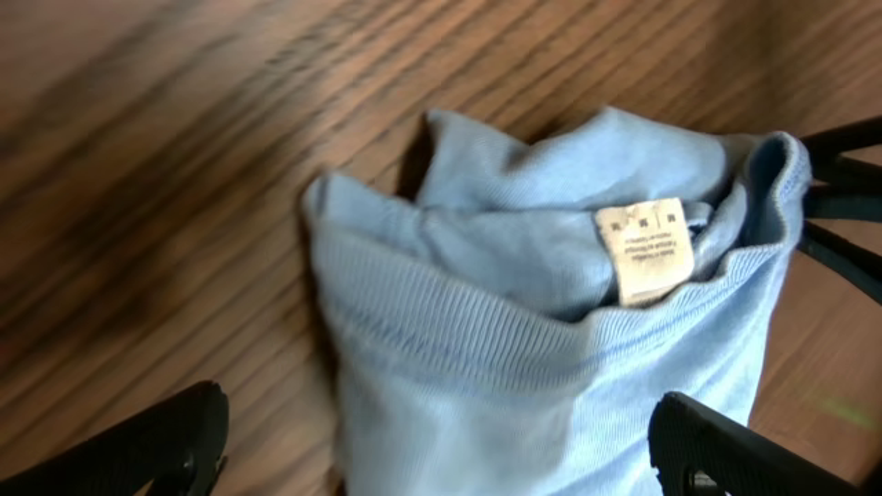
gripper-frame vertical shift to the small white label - Up: 21 millimeters
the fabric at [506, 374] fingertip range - 27 millimeters
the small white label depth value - 125 millimeters
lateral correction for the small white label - Right
